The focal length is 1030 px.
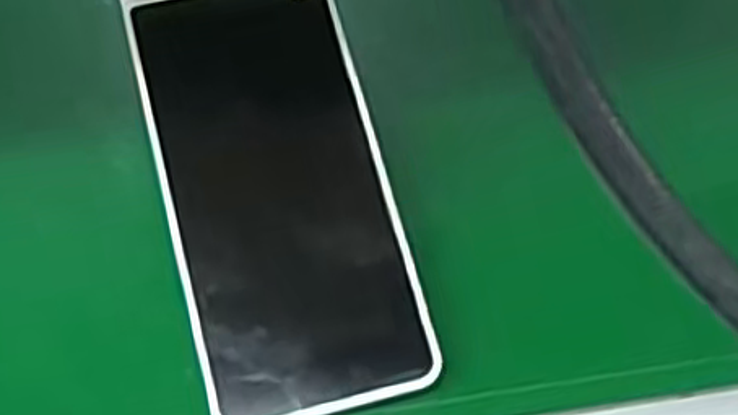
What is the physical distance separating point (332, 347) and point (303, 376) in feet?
0.047

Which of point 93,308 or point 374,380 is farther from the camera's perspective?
point 93,308

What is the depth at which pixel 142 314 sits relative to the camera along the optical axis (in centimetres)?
40.5

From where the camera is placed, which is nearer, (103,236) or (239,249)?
(239,249)

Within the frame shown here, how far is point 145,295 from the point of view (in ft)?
1.346

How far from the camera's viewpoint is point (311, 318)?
36.5cm

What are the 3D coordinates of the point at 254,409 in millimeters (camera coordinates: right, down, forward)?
(-39, 69, 352)

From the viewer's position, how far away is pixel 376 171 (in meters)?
0.381

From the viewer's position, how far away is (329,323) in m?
0.365

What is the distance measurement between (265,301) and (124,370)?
6.6 centimetres

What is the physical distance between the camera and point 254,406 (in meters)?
0.352

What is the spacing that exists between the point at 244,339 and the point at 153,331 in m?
0.058

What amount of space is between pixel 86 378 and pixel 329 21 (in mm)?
163

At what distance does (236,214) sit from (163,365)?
0.217 ft

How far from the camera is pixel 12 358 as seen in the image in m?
0.386

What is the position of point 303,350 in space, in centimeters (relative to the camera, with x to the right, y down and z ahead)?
(-2.3, 5.0, 36.1)

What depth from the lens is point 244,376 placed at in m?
0.354

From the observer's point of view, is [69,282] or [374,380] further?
[69,282]

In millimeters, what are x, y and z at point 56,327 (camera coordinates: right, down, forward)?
(-122, 47, 399)

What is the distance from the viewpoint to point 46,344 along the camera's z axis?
1.286 feet

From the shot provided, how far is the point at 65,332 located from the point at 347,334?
11.5 centimetres
